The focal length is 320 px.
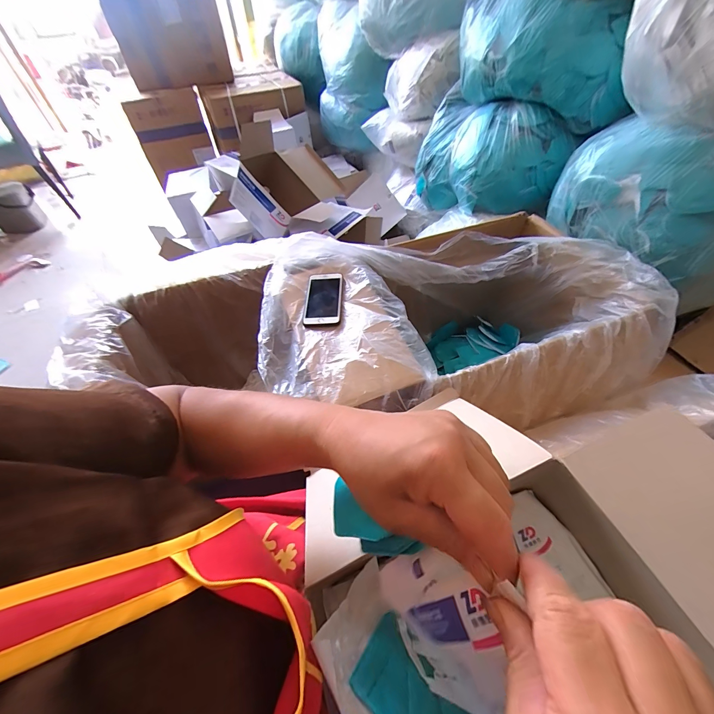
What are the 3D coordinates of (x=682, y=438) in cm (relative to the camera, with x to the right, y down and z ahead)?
(25.5, 6.4, 25.0)

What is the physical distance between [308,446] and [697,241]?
115.0 cm

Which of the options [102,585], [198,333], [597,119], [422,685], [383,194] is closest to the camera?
[102,585]

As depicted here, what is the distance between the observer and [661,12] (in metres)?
0.723

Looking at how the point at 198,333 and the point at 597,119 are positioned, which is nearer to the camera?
the point at 198,333

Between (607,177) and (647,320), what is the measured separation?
0.495 metres

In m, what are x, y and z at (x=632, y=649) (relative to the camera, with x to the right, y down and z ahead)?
(0.100, 0.106, 0.116)

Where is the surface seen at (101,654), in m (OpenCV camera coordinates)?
(-0.112, 0.130, 0.140)

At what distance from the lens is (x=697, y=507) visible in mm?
240

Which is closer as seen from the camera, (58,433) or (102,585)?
(102,585)

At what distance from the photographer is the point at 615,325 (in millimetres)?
661

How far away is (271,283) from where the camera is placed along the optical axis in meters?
0.701

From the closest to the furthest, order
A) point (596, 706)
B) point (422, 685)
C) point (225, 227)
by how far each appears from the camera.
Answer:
point (596, 706), point (422, 685), point (225, 227)

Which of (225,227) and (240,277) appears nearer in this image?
(240,277)

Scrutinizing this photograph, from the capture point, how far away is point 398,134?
1.558 m

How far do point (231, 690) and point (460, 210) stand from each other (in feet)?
4.745

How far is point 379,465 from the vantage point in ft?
0.598

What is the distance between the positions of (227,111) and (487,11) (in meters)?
1.428

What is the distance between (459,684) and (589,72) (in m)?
1.561

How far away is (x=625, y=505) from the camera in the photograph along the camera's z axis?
10.52 inches

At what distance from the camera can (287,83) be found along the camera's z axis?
6.600 ft

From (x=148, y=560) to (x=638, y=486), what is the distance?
360mm

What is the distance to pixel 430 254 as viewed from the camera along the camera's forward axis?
85.2cm
